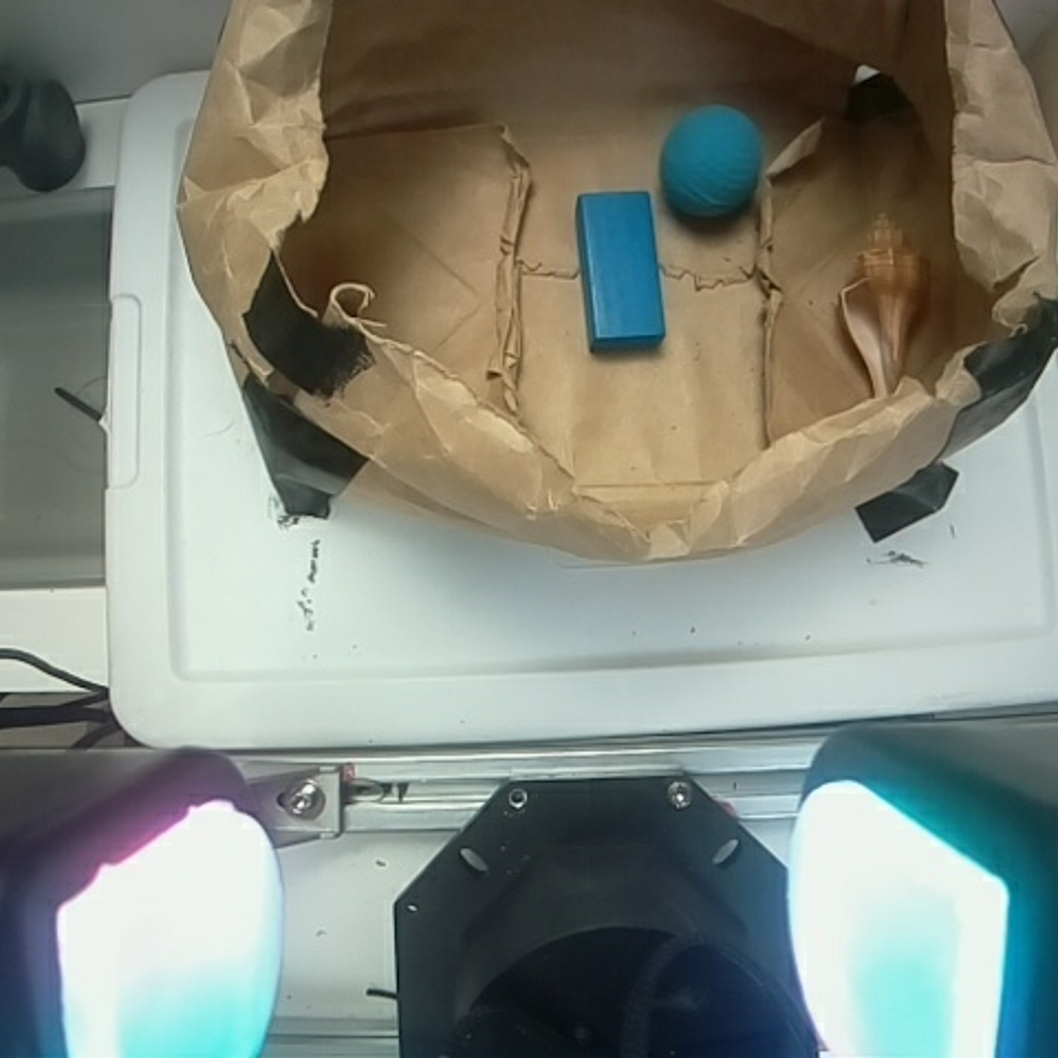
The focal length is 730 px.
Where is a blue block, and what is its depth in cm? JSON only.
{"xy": [620, 270], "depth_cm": 29.0}
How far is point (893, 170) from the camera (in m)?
0.289
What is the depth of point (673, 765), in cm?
28.8
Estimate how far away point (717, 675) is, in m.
0.289
